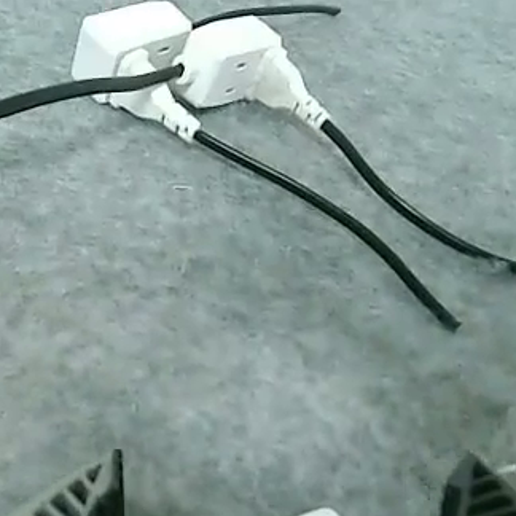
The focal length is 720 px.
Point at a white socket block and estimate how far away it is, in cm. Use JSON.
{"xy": [156, 27], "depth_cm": 29.5}
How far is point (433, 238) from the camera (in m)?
0.30
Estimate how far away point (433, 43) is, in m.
0.42
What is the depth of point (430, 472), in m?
0.23
